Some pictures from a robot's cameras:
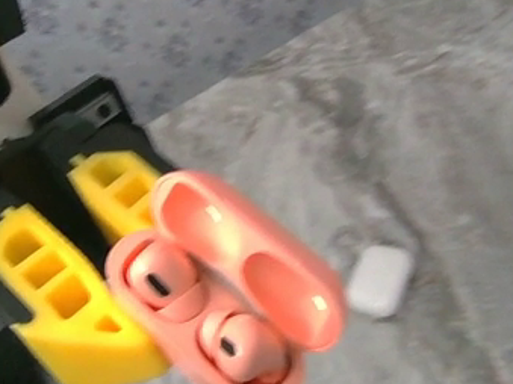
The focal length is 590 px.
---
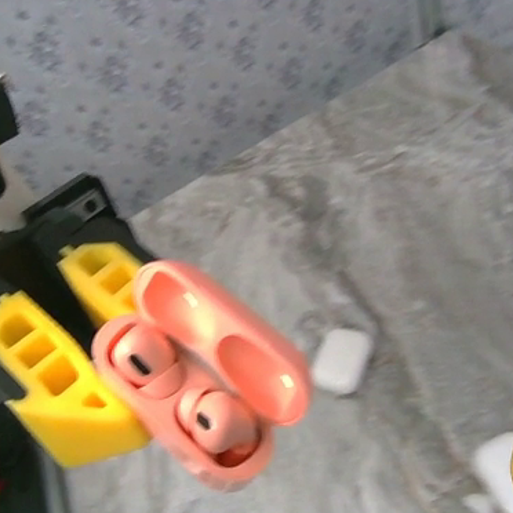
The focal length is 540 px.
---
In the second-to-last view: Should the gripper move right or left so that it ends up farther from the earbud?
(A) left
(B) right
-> (B)
